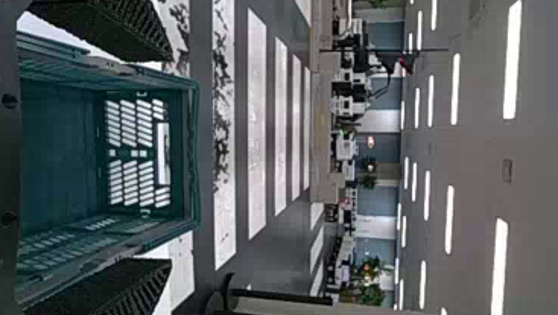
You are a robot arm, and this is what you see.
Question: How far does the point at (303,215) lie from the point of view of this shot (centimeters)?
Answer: About 601.1 centimeters

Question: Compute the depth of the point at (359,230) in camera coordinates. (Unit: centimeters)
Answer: About 1360.5 centimeters

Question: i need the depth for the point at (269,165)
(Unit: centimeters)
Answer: About 391.2 centimeters

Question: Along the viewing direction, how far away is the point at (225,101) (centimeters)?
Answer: About 269.9 centimeters

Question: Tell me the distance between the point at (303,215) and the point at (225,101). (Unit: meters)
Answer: About 3.745 meters

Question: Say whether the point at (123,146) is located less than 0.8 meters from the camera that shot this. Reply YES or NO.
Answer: YES

